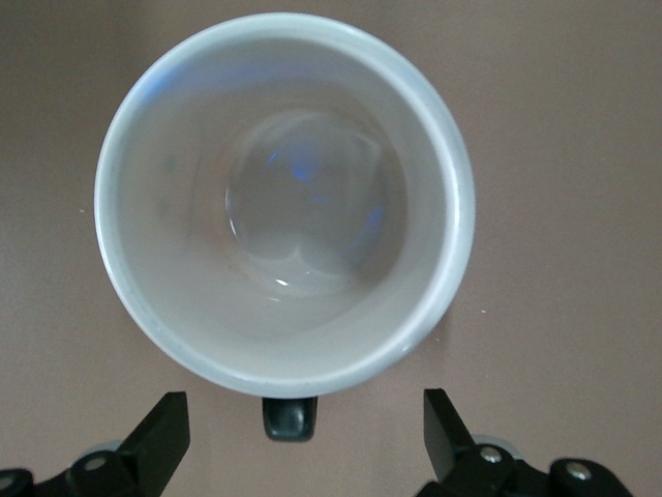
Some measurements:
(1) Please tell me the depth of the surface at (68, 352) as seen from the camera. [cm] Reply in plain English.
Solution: The z-distance from the camera to the surface at (68, 352) is 19.6 cm.
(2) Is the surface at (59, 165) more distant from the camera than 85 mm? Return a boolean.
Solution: True
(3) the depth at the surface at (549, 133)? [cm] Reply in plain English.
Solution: The surface at (549, 133) appears at a camera distance of 18.0 cm.
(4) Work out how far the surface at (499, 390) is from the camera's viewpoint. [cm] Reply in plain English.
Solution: In camera coordinates, the surface at (499, 390) has a depth of 19.8 cm.
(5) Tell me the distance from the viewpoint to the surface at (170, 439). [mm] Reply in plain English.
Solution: The z-distance from the camera to the surface at (170, 439) is 132 mm.
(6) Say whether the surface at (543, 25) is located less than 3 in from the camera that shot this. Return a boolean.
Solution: False
